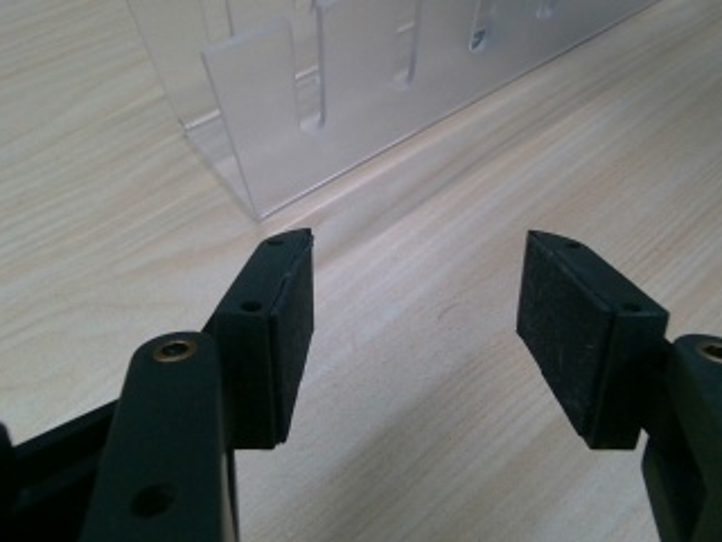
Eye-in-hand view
point (373, 254) distance from lens (centimeters)	17.4
camera depth of point (590, 299) (centimeters)	7.7
point (104, 204) depth estimate (centimeters)	19.2
foreground pick, point (533, 129) vs point (344, 283)	point (344, 283)
lens-to-point (454, 168) distance (centimeters)	19.5
point (578, 376) camera distance (centimeters)	8.1
3D distance between point (590, 299) and point (344, 283) (centimeters)	10.0
